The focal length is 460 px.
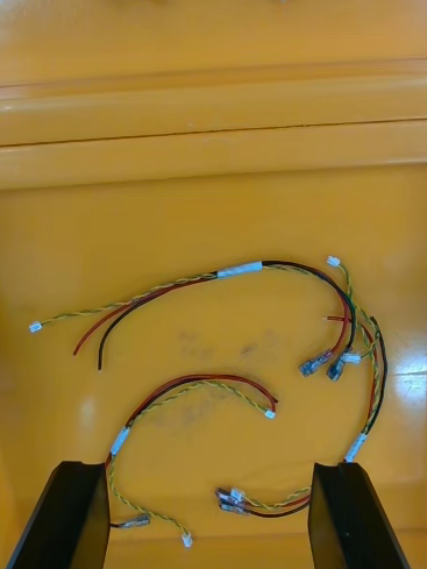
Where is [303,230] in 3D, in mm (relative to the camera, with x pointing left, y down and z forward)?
(-46, -28, 236)

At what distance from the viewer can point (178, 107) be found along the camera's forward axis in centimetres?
15.1

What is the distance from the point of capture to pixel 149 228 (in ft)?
0.769

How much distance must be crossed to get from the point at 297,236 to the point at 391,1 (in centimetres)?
11.4

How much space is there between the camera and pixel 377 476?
0.311m

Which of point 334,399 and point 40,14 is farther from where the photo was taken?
point 334,399

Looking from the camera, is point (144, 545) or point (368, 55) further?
point (144, 545)

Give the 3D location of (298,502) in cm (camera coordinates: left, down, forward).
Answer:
(-5.7, 14.6, 31.9)

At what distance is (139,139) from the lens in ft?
0.510

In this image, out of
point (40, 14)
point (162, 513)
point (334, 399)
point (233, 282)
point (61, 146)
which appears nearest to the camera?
point (61, 146)

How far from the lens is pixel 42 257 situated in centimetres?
24.2

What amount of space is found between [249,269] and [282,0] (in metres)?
0.127

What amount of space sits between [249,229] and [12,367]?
160mm

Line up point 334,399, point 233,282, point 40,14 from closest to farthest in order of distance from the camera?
1. point 40,14
2. point 233,282
3. point 334,399

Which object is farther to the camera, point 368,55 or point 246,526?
point 246,526

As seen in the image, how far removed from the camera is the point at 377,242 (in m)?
0.239

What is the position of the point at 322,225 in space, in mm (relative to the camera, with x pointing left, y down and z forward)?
(-56, -31, 235)

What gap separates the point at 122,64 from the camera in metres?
0.201

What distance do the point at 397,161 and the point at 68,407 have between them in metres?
0.230

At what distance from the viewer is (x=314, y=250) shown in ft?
0.790

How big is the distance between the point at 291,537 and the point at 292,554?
0.011m

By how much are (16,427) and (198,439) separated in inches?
4.47

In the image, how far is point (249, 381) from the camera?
0.904 feet
